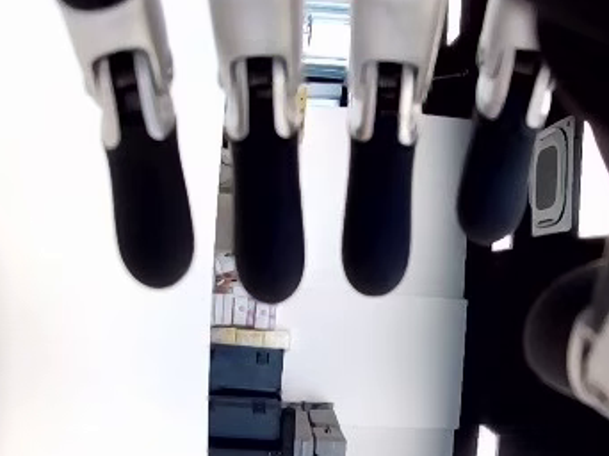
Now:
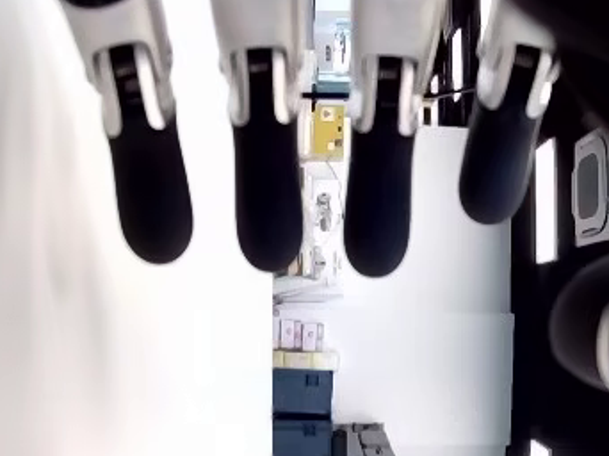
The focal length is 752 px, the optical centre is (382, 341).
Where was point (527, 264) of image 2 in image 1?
[482, 251]
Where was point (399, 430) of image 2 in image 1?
[349, 410]
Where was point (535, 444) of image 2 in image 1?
[483, 429]
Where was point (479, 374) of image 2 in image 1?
[431, 357]
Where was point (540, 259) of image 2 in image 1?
[495, 246]
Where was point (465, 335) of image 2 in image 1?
[418, 318]
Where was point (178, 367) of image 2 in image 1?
[101, 360]
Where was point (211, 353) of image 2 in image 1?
[137, 343]
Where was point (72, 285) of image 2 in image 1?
out of view
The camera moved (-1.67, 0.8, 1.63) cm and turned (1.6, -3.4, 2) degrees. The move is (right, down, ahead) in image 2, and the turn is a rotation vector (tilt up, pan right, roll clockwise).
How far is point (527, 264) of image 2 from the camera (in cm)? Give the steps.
Match in image 1: (482, 251)
Lens distortion: small
Without the rotation = (482, 251) rotated by (-1.6, 3.4, -2) degrees = (525, 267)
Parallax in y = 267 − 264 = 3 px, too small to triangulate
Depth ≈ 473.1 cm
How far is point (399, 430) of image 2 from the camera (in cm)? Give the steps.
Match in image 1: (349, 410)
Lens distortion: small
Without the rotation = (349, 410) rotated by (-1.6, 3.4, -2) degrees = (396, 432)
Parallax in x = 396 − 399 = -3 px, too small to triangulate
Depth ≈ 467.0 cm
